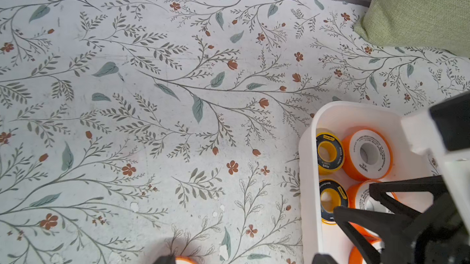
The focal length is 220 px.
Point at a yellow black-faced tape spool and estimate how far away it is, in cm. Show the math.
Pixel: (331, 156)
Opposite edges: (329, 133), (332, 172)
Apparent span = sqrt((332 - 329)^2 + (172 - 133)^2) = 39 px
Physical span: about 5.3 cm
Depth = focal length * physical span / apparent span = 220 * 5.3 / 39 = 29.9 cm
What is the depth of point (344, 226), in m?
0.217
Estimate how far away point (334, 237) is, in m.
0.289
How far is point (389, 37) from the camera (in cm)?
37.9
